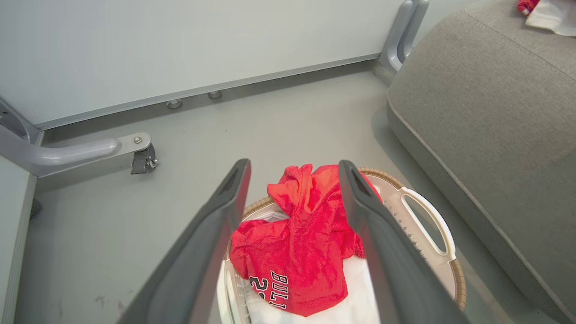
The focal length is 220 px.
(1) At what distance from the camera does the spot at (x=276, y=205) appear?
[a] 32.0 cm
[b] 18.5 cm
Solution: a
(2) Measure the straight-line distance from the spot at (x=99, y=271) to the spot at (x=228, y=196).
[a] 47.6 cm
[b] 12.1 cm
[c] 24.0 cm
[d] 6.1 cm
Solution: a
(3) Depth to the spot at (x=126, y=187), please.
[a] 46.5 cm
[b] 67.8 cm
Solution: a
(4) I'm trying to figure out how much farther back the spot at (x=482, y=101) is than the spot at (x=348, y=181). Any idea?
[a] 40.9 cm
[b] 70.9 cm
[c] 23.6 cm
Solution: c
